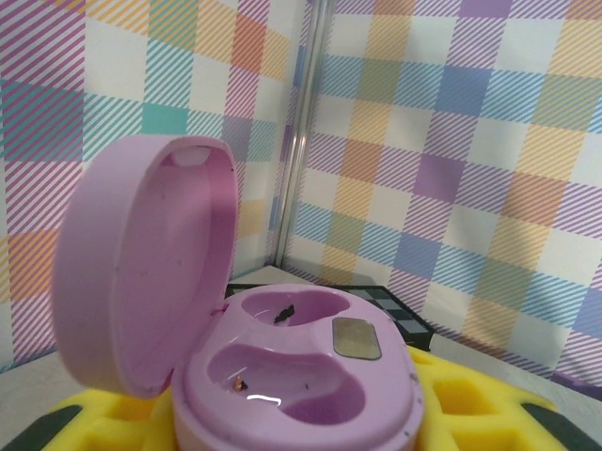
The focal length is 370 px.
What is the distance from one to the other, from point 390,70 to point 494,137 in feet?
0.836

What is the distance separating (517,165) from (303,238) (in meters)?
0.502

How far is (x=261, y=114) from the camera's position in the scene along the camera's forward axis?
78.3 centimetres

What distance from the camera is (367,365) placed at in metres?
0.064

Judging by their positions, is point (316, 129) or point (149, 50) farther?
point (316, 129)

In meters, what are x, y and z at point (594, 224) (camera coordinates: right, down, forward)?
(0.532, -0.005, 0.649)

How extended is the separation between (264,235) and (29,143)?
0.570m

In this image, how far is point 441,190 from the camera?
2.531 feet

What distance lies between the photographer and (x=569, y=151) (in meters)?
0.653

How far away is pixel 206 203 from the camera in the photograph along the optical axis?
3.38 inches

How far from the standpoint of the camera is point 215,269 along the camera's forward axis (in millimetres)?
91

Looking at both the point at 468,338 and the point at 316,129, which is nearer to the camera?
the point at 468,338

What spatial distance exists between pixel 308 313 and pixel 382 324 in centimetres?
2.0

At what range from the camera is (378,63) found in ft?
2.619

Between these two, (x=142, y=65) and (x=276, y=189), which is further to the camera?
(x=276, y=189)

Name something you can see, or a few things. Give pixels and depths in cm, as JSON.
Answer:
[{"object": "charging case", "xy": [301, 375], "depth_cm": 6.5}]

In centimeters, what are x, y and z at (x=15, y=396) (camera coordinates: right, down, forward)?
(-32.1, 19.4, 41.9)

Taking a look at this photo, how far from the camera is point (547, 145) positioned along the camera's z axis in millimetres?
667
